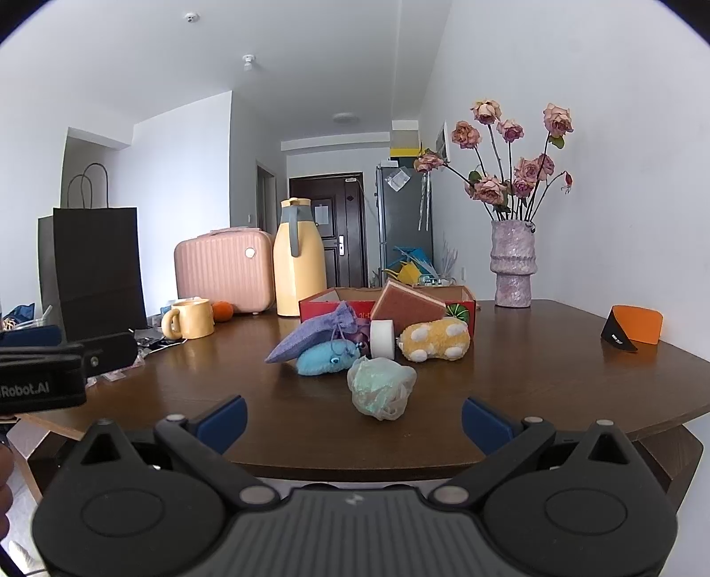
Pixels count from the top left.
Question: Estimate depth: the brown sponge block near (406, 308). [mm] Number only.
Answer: 489

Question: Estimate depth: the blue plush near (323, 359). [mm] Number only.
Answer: 426

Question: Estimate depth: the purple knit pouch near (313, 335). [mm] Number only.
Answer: 434

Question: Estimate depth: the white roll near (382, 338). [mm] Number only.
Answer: 462

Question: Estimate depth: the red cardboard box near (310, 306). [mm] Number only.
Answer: 621

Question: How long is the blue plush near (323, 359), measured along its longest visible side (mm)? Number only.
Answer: 90

